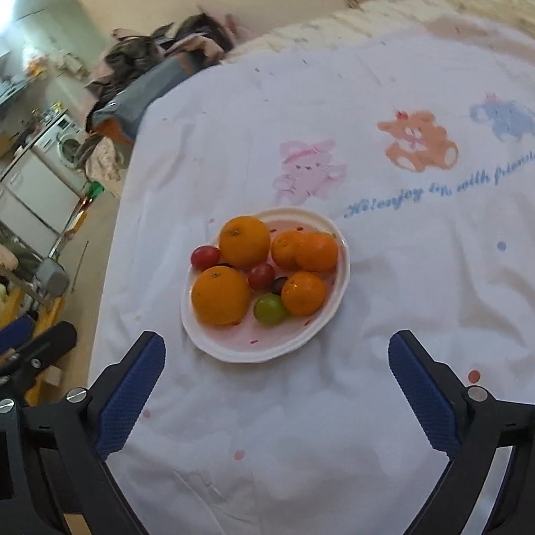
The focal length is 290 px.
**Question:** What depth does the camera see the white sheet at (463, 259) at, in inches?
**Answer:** It's about 9.4 inches away.

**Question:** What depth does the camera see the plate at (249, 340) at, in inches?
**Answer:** It's about 11.4 inches away.

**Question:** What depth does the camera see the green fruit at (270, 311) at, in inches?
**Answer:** It's about 11.2 inches away.

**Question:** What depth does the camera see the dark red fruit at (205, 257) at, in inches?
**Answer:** It's about 13.4 inches away.

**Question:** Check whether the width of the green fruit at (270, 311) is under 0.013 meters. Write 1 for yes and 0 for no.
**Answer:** 0

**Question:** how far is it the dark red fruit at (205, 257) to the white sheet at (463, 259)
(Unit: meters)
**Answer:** My estimate is 0.281 meters.

